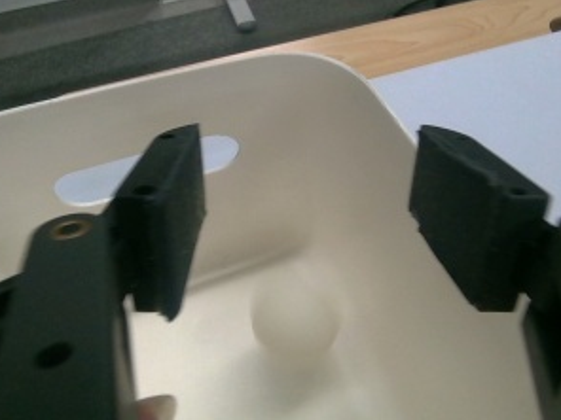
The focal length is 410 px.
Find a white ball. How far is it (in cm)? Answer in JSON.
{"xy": [294, 316], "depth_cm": 24.4}
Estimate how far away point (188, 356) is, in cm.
23.5
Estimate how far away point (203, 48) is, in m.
1.456
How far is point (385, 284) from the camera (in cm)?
18.9
